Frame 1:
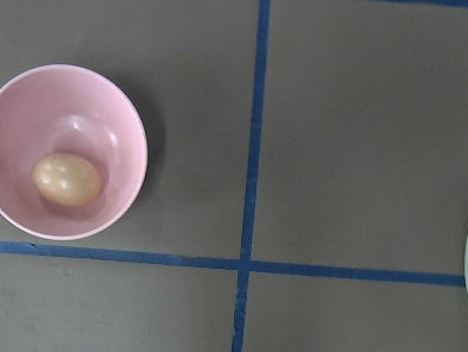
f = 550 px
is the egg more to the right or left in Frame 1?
left
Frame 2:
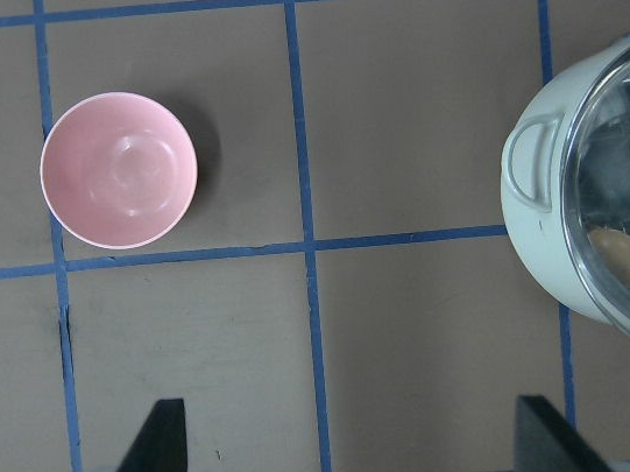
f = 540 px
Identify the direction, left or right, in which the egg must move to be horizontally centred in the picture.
left
